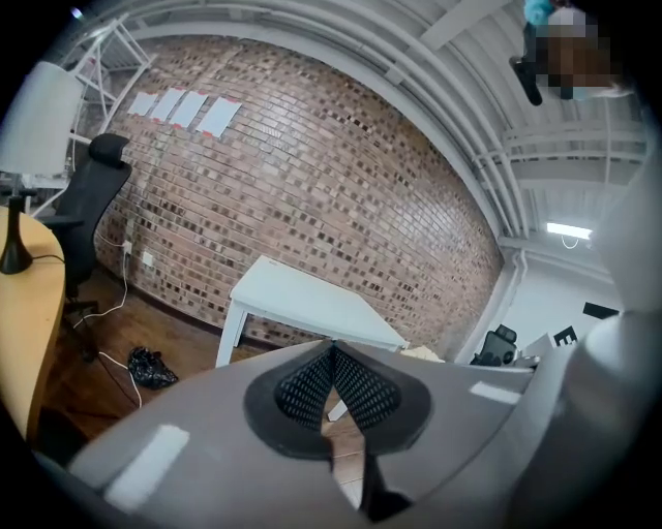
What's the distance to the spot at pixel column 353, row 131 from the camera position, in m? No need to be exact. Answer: It's about 0.96 m away.
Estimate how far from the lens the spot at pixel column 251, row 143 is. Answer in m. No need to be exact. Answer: About 0.81 m.
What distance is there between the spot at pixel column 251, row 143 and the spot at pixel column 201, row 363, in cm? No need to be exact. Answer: That's roughly 149 cm.
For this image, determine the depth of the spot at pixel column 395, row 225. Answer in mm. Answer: 1228 mm or so.
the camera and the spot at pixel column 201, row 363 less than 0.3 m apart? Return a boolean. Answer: False
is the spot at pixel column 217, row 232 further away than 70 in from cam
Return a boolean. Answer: False
